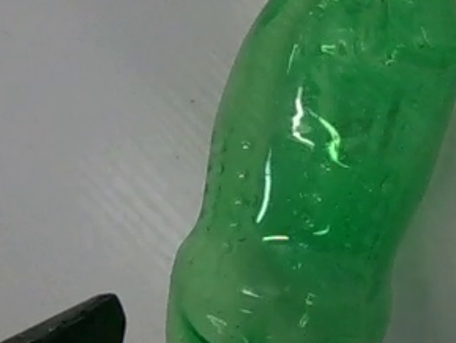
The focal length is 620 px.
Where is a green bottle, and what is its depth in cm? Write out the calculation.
Location: (340, 95)
Edges: (225, 91), (436, 156)
Size in pixels = sqrt((436 - 225)**2 + (156 - 91)**2) = 221 px
Real size ~ 6.0 cm
Depth = focal length * real size / size in pixels = 620 * 6.0 / 221 = 16.8 cm
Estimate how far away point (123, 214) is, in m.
0.220
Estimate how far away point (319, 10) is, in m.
0.152
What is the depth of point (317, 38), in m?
0.152
